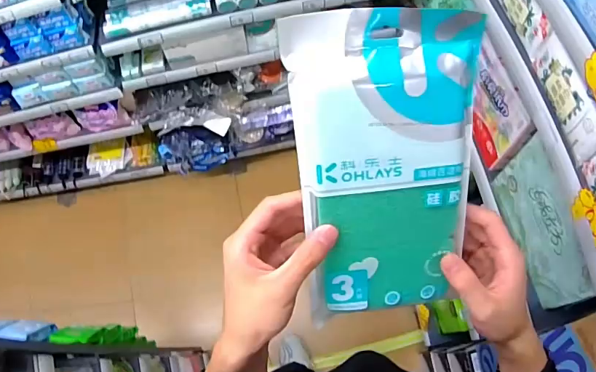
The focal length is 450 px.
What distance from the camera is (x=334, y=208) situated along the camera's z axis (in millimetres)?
347

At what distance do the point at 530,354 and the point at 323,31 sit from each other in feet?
1.187

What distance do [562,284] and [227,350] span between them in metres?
0.751

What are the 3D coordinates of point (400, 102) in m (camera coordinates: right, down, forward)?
(0.072, -0.057, 0.308)

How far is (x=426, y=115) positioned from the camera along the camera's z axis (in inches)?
12.34

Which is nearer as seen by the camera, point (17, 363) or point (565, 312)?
point (17, 363)

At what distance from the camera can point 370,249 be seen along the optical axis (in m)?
0.366

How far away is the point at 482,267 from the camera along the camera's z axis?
16.01 inches

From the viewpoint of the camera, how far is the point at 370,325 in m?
1.602

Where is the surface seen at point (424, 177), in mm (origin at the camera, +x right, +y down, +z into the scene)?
(96, -5, 335)

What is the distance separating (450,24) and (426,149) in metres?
0.093

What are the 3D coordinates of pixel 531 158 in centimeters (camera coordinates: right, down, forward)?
(46.6, -4.0, 81.2)

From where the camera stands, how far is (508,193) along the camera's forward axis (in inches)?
36.49

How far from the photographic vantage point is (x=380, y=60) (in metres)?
0.301

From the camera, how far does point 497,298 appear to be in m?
0.360

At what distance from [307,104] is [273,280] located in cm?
13.8

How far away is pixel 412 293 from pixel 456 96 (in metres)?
0.179

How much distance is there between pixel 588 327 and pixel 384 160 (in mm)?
775

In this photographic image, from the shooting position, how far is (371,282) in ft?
1.246
